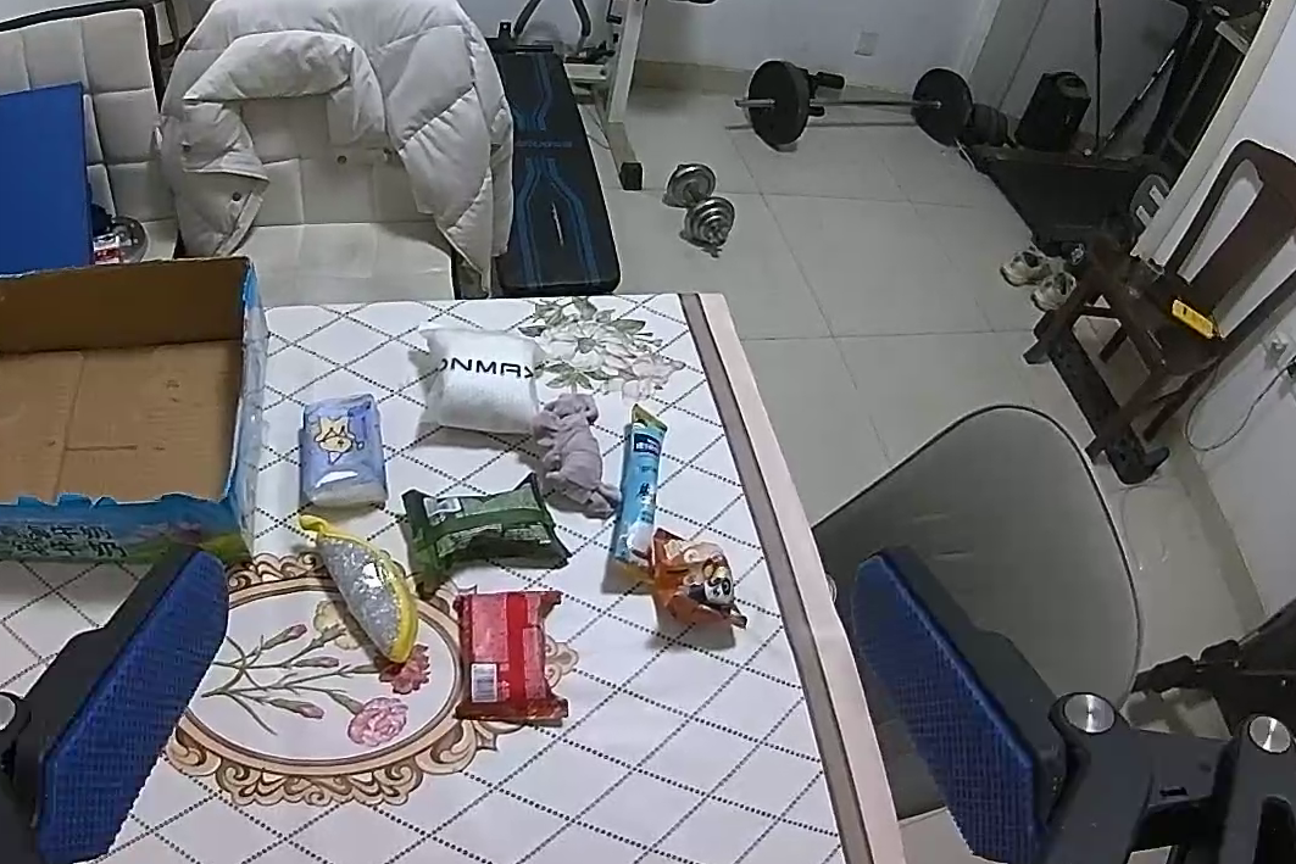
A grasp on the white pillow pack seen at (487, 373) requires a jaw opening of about 3.7 inches.
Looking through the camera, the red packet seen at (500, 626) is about 20.8 inches away.
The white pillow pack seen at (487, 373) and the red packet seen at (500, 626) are 8.7 inches apart.
